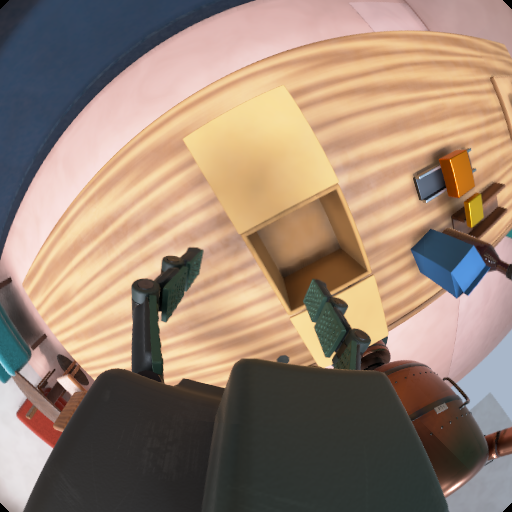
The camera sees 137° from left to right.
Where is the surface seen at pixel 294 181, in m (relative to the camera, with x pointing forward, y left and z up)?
(0.270, -0.051, 0.099)

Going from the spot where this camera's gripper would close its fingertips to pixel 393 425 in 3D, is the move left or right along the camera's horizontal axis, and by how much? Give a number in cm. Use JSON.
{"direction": "right", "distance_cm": 2.1}

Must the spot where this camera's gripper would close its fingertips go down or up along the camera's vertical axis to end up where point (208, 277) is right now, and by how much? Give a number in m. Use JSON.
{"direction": "down", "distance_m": 0.026}

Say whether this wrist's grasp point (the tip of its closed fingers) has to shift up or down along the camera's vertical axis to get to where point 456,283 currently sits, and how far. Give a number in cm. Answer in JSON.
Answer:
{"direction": "down", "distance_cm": 3.4}

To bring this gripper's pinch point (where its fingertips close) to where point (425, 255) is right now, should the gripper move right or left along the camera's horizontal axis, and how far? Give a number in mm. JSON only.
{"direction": "right", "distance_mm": 396}

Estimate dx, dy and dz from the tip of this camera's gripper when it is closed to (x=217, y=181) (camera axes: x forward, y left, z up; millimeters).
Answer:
(100, 51, 123)

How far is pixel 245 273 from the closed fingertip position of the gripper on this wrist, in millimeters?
303

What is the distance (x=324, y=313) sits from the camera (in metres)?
0.14

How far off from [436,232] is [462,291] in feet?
0.55

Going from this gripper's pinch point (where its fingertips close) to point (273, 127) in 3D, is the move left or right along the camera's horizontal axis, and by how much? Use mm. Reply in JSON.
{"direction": "right", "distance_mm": 23}

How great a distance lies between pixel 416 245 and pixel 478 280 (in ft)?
0.64

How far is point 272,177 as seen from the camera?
269mm

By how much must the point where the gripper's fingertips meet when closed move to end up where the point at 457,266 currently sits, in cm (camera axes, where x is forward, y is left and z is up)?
(12.6, -40.8, 0.2)

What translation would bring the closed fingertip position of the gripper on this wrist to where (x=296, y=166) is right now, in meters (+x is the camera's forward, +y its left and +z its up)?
(0.093, -0.054, 0.142)

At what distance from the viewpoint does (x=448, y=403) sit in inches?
11.32

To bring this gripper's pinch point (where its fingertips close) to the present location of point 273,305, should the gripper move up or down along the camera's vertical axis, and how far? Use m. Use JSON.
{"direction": "down", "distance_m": 0.095}

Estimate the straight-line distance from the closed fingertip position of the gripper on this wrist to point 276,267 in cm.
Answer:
28.1

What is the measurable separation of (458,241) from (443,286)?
0.11 meters

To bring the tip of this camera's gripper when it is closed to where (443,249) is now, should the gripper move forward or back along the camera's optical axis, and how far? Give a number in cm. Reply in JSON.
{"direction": "forward", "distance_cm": 18.2}

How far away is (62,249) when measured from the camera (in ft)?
1.50
